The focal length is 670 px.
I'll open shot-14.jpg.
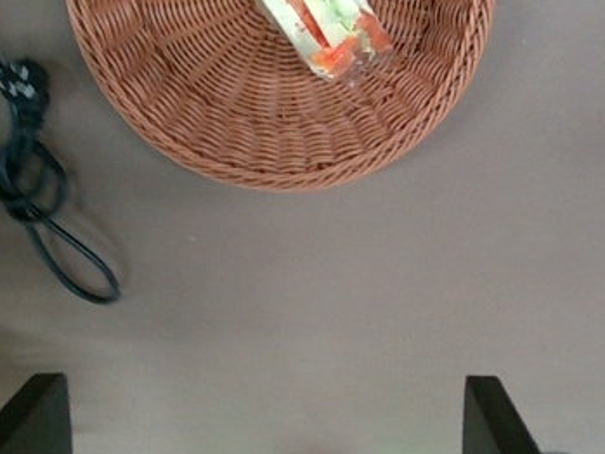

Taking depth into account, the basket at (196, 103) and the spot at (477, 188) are 9 inches apart.
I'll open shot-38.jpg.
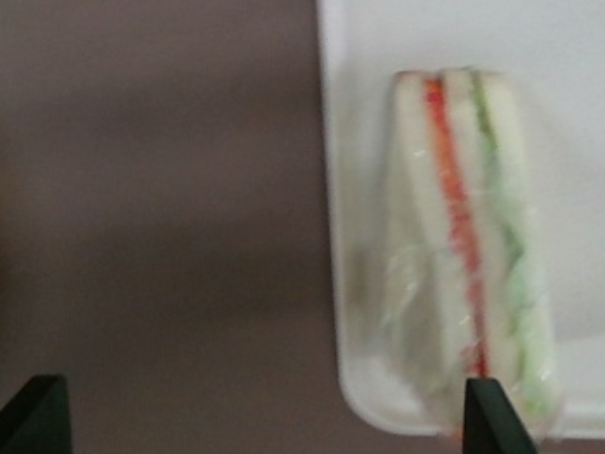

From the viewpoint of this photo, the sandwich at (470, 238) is 10 inches away.
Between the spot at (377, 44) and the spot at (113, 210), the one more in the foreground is the spot at (377, 44).
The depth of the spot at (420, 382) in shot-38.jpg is 11 inches.
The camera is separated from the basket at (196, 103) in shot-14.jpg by 20 inches.
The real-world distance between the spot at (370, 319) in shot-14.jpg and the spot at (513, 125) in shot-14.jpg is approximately 9 inches.
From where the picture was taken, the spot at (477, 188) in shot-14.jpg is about 22 inches away.
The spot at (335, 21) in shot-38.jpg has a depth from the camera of 11 inches.
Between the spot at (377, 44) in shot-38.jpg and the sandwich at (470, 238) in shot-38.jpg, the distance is 4 inches.
